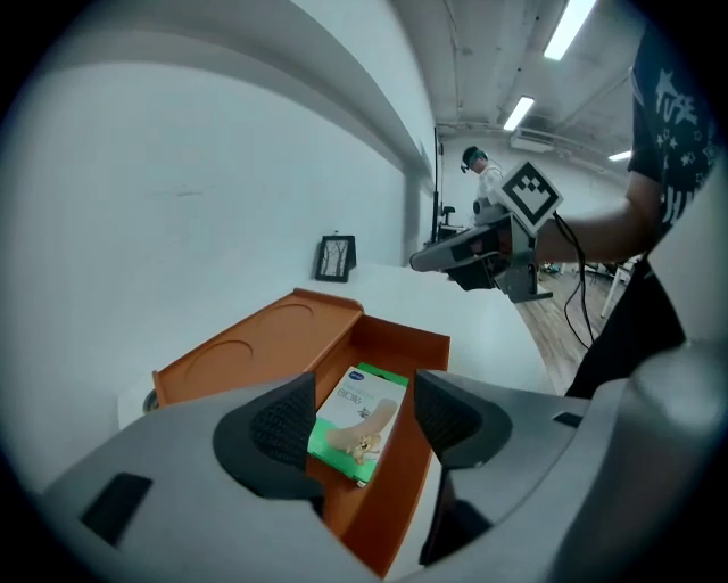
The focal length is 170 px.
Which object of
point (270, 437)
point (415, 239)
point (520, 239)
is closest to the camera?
point (270, 437)

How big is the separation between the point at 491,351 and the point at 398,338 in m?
0.178

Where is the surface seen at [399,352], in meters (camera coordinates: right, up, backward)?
(0.051, -0.089, -0.237)

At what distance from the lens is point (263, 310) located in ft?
0.839

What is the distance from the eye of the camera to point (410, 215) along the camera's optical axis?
186.7 centimetres

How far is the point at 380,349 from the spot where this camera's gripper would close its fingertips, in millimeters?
144

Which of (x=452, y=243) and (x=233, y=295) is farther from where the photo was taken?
(x=233, y=295)

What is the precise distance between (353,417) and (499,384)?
0.208m

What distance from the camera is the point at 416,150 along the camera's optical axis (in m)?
1.222

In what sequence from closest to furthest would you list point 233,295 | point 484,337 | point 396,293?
point 484,337 → point 233,295 → point 396,293

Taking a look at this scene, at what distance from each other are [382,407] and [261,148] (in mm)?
586

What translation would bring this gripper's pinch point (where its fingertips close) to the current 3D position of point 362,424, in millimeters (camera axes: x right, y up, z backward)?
(-10, -72, -28)

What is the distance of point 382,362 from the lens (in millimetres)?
231

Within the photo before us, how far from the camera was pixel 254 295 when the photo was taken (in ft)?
1.318

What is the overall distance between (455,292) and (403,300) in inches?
6.71

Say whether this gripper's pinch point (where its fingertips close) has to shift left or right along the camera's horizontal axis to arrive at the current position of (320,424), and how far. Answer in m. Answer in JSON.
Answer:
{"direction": "left", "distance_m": 0.051}

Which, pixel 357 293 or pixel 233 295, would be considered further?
pixel 357 293

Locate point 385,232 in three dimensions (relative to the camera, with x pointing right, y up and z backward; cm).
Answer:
(14.7, 42.1, -120.0)

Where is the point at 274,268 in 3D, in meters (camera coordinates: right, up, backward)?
(-0.253, 0.064, -0.449)

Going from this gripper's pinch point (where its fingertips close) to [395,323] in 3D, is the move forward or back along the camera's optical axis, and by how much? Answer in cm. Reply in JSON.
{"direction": "forward", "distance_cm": 11.8}

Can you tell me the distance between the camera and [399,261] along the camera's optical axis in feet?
5.617

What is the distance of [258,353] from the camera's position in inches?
6.91

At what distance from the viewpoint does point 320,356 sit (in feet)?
0.587

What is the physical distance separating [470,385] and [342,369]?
0.618ft

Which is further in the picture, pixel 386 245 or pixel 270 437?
pixel 386 245

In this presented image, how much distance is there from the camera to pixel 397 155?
124.8 cm

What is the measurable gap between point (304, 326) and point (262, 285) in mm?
281
